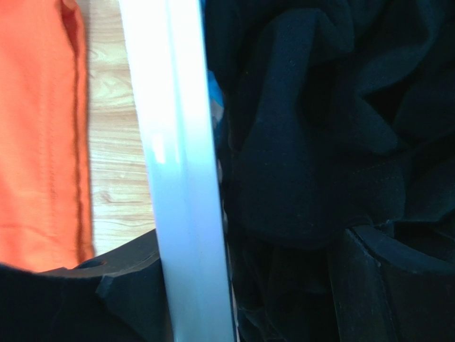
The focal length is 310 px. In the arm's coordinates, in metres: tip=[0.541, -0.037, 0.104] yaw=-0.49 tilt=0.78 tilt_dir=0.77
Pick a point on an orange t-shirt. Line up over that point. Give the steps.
Orange t-shirt: at (28, 157)
Spot straight below the gripper: (266, 205)
Gap right in the image ≈ -0.132 m
Gap up in the image ≈ 0.020 m
Image right, in the arm's axes = (cos(yaw), sin(yaw)) = (cos(-0.49), sin(-0.49)) = (0.882, -0.471)
Image up, in the arm's axes = (-sin(yaw), cos(yaw)) = (0.471, 0.882)
Move = gap right * image right + gap up * image up = -0.132 * (0.882, -0.471) + 0.020 * (0.471, 0.882) = (-0.107, 0.080) m
New position = tip + move = (0.541, -0.037) + (-0.107, 0.080) = (0.434, 0.043) m
Length of the move = sqrt((-0.107)^2 + 0.080^2) = 0.134 m
Lined up to begin with (within 0.02 m)? 0.134 >= 0.02, so no
